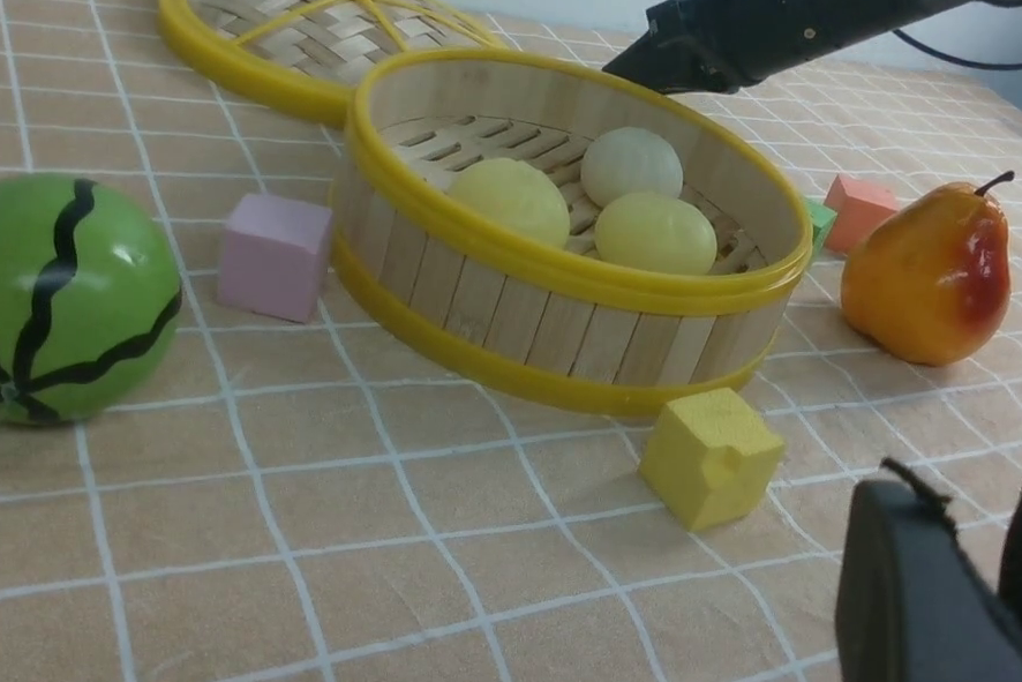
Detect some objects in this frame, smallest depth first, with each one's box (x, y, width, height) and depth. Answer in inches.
yellow cube: [639, 388, 145, 143], 14.5 in
purple cube: [217, 194, 115, 129], 15.6 in
round wooden basket: [332, 50, 479, 365], 15.8 in
orange pear: [840, 171, 175, 196], 19.8 in
green cube: [804, 197, 32, 68], 22.9 in
red cube: [825, 174, 75, 81], 24.2 in

